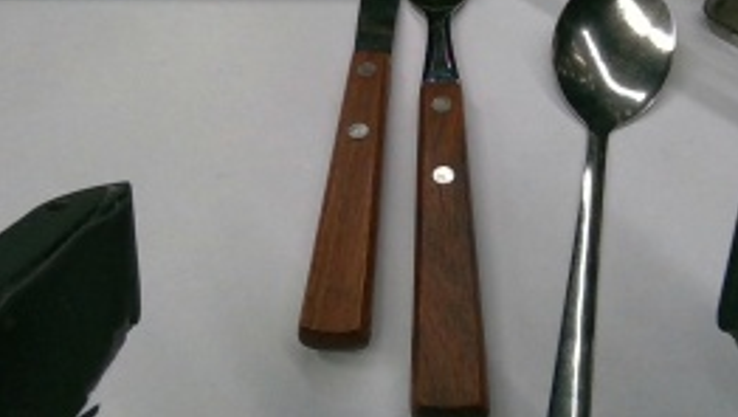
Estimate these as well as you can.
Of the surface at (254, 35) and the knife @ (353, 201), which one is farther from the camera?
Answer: surface at (254, 35)
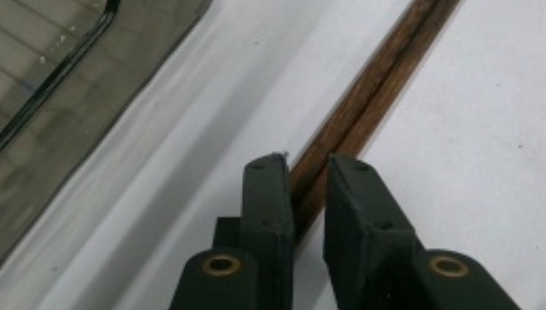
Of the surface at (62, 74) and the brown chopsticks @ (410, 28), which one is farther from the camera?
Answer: brown chopsticks @ (410, 28)
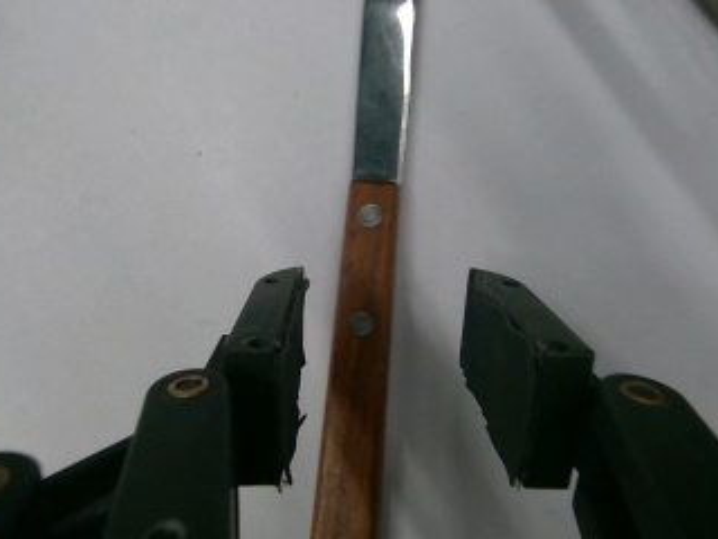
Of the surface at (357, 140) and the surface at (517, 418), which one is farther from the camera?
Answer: surface at (357, 140)
